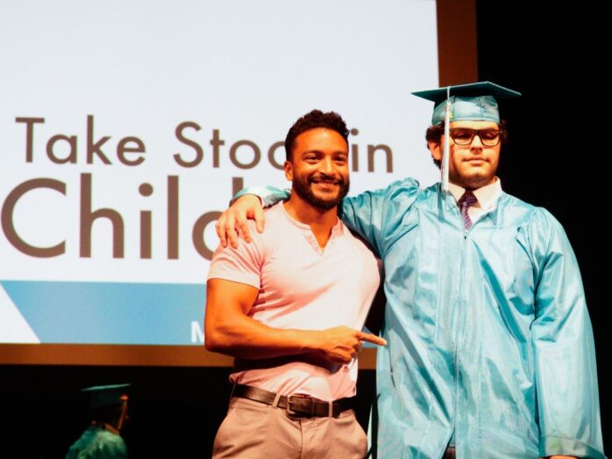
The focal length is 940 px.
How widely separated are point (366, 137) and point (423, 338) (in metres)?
1.46

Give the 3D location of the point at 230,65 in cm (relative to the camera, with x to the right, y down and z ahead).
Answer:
(-30, -64, 371)

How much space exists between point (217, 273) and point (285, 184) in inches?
54.3

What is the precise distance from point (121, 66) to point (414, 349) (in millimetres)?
1872

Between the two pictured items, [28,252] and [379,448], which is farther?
[28,252]

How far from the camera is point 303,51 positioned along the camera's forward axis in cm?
375

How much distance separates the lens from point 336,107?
369 centimetres

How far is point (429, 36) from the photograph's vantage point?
382 centimetres

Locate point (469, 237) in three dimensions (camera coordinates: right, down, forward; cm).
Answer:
(42, 2, 244)

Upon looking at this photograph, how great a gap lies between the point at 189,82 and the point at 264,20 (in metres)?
0.40

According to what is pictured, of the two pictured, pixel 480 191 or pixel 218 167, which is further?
pixel 218 167

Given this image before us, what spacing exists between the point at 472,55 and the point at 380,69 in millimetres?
382

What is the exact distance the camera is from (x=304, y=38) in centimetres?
376

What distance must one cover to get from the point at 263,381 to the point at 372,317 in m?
0.45

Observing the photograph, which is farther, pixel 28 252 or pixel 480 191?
pixel 28 252

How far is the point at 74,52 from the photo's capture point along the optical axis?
3.65 metres

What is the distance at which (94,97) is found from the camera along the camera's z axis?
362 cm

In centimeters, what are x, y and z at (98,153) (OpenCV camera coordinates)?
(-79, -29, 358)

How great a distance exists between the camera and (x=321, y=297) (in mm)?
2359

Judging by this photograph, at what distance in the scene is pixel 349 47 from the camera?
3758 mm

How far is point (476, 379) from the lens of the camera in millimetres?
2322
